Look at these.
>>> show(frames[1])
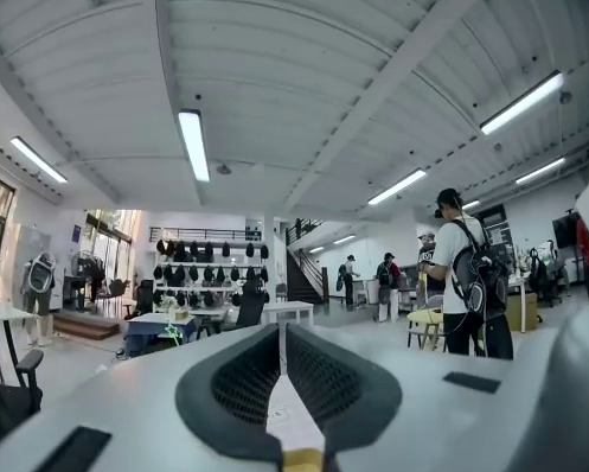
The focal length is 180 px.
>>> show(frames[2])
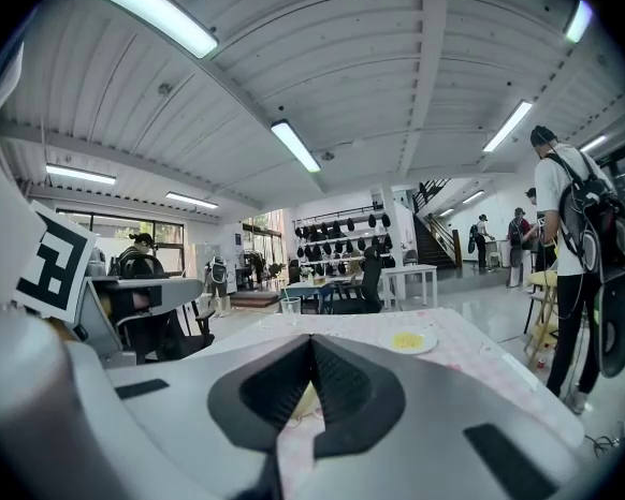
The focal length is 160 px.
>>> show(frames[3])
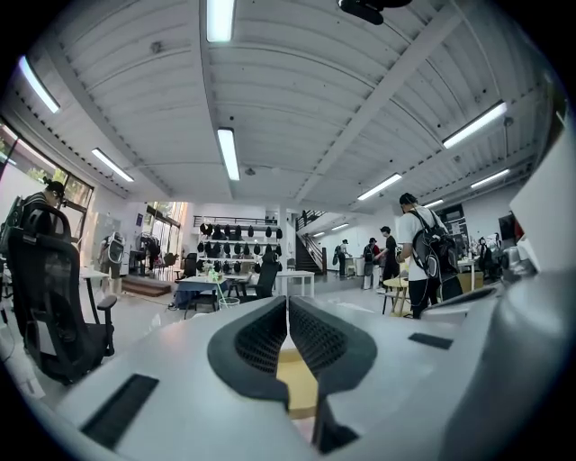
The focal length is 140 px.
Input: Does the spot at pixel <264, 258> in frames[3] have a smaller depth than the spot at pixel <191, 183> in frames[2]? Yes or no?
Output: Yes
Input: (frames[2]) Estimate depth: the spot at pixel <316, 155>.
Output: 2.66 m
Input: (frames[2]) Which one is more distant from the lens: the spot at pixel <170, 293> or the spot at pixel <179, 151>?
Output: The spot at pixel <179, 151>
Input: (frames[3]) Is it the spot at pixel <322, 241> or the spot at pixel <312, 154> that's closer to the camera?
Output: The spot at pixel <312, 154>
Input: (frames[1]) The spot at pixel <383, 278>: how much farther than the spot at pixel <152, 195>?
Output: 0.81 m
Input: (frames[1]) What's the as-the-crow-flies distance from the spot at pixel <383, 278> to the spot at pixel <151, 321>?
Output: 4.36 m
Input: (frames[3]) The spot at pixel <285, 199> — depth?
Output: 4.23 m
